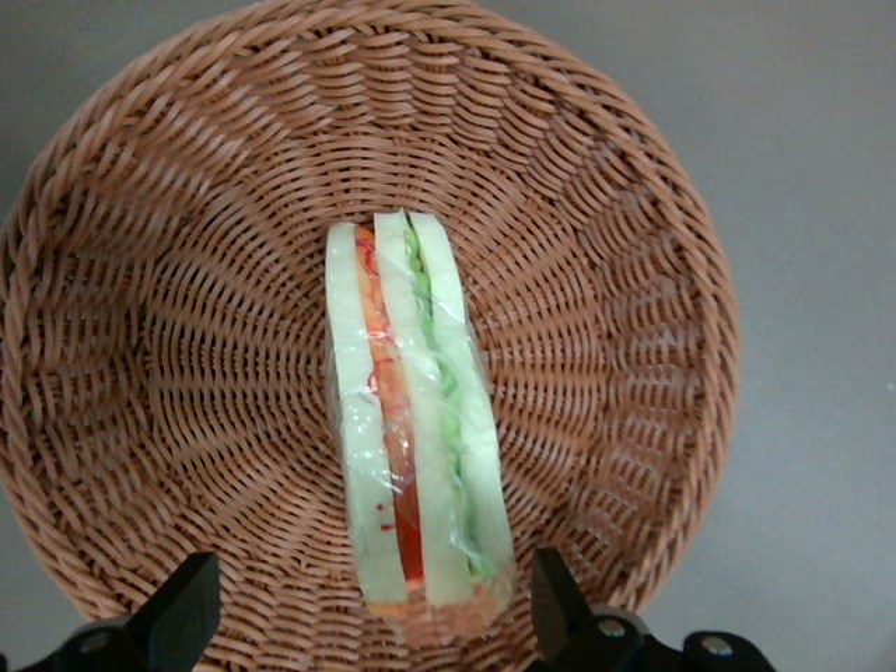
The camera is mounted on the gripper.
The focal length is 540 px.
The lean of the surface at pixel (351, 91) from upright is 30°.
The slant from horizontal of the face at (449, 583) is 3°.
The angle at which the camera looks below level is 83°.
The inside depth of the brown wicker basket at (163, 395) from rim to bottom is 5 centimeters.
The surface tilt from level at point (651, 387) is 64°.
